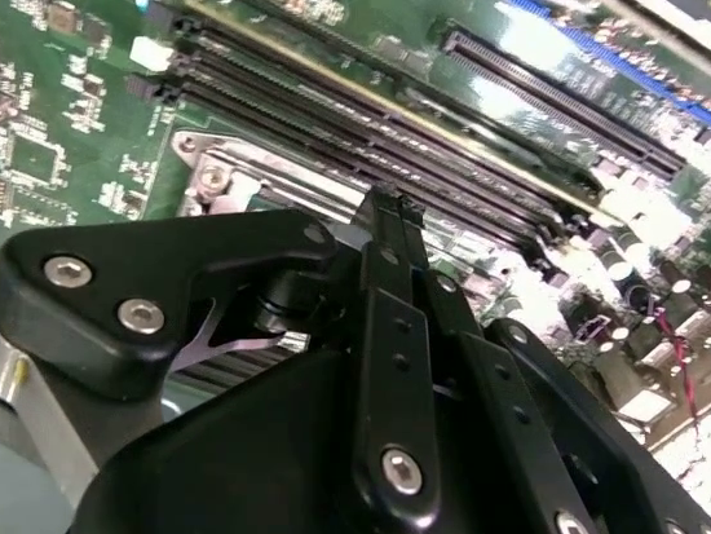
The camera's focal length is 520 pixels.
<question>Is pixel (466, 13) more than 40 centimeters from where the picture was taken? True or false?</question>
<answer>False.</answer>
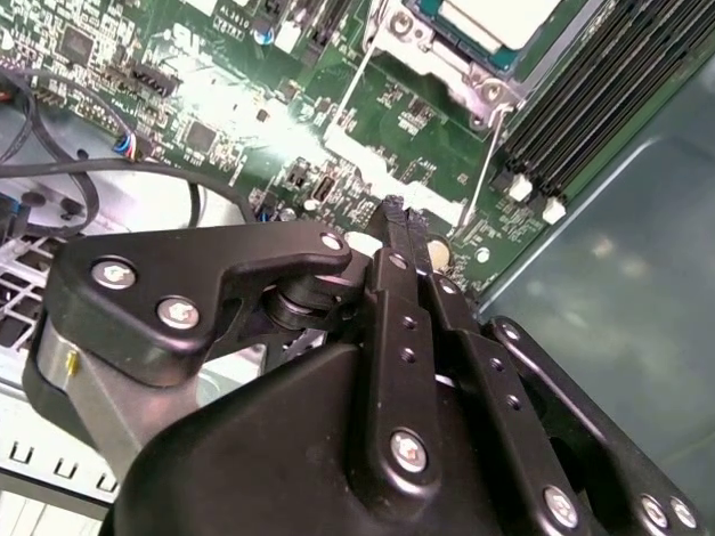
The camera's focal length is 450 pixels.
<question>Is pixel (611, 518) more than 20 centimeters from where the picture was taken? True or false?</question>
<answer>False.</answer>
